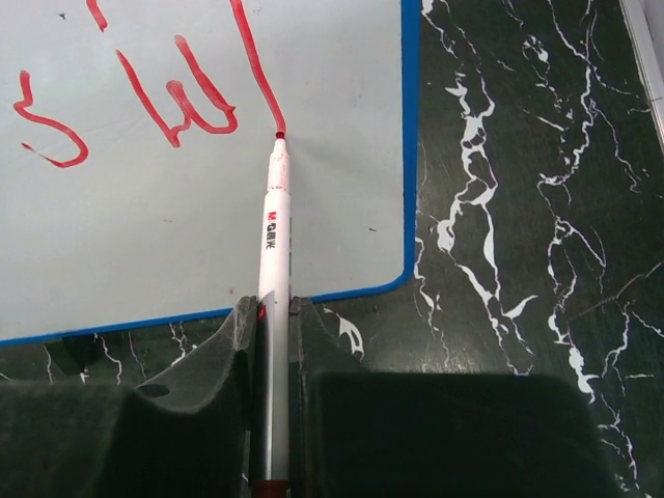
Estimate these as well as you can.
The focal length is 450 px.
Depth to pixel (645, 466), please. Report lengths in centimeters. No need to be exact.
29 cm
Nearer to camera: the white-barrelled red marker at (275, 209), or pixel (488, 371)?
the white-barrelled red marker at (275, 209)
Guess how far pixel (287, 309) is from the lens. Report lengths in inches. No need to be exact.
5 in
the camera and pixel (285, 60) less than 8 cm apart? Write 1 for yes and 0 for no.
0
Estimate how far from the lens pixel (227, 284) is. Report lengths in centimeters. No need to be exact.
25 cm
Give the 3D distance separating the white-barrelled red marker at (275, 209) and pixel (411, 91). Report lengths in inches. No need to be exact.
3 in
